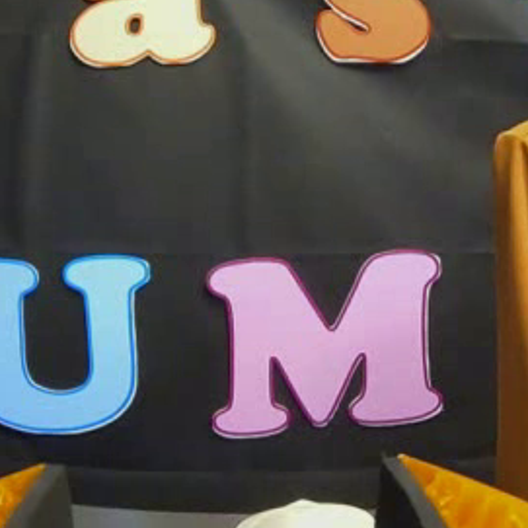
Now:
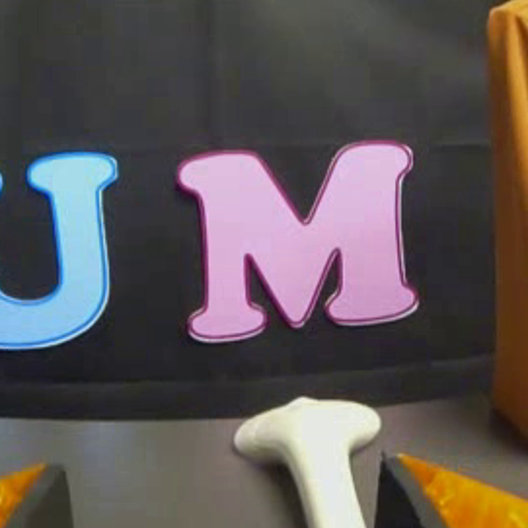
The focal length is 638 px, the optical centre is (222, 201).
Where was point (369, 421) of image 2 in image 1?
[363, 525]
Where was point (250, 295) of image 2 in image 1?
[274, 395]
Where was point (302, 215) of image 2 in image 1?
[329, 321]
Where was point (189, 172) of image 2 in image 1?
[219, 277]
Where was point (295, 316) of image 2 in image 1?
[317, 417]
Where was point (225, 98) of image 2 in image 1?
[255, 205]
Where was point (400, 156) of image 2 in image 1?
[428, 265]
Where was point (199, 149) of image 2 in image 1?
[229, 255]
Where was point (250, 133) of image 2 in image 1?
[279, 241]
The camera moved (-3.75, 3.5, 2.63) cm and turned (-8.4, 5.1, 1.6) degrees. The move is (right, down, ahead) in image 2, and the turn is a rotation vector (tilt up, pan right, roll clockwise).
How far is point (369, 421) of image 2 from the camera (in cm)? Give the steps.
Same point in image 1: (363, 525)
Lens distortion: too large to triangulate
Depth by eye ≈ 49.5 cm
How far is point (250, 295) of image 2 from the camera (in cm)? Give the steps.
Same point in image 1: (274, 395)
Lens distortion: too large to triangulate
Depth by eye ≈ 90.5 cm
